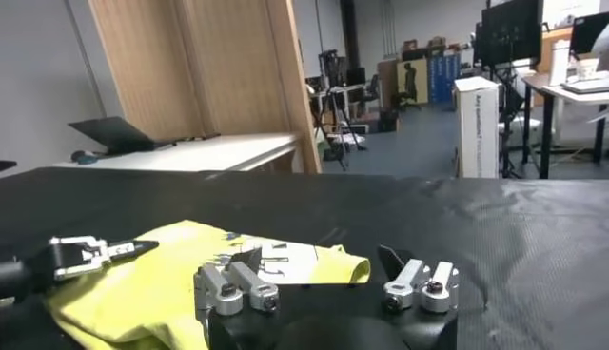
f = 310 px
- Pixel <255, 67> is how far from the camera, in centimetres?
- 165 centimetres
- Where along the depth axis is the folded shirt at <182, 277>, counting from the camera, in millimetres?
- 316 millimetres
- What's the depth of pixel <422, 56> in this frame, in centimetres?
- 623 centimetres
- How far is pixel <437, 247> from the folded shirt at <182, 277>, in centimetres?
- 28 centimetres
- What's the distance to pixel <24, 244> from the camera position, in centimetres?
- 58 centimetres
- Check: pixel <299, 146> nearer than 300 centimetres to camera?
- yes
